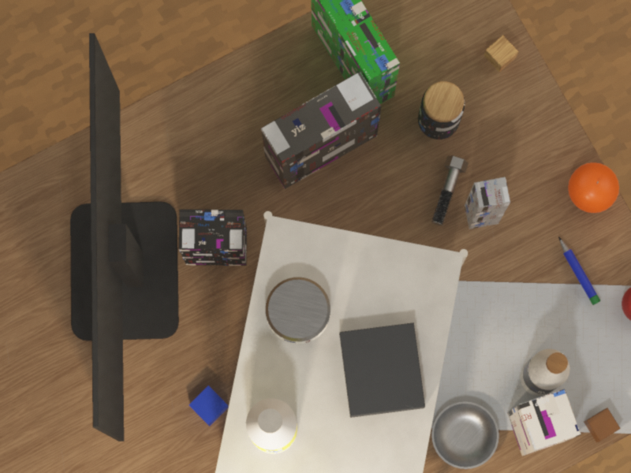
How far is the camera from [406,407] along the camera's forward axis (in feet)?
7.96

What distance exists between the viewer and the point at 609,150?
3898 mm

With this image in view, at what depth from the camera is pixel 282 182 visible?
2980mm

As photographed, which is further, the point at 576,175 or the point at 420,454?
the point at 576,175

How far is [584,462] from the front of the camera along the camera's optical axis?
3.79 m

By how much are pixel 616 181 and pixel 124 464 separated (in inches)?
35.07

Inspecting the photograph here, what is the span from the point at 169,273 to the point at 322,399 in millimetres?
599

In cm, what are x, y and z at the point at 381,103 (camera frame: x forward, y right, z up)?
(303.7, 10.6, 21.5)

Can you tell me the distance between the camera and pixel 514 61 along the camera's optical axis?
10.005 ft

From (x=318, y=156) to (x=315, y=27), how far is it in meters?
0.24

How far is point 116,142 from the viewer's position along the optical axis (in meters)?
2.88

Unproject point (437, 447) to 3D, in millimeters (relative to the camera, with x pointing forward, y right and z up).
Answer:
(2924, 189, -328)

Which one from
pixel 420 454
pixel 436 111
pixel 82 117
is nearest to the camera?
pixel 420 454

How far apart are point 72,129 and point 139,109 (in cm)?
89.7

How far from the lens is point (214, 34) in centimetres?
394.0

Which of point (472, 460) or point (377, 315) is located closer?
point (377, 315)

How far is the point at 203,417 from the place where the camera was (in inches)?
114.67
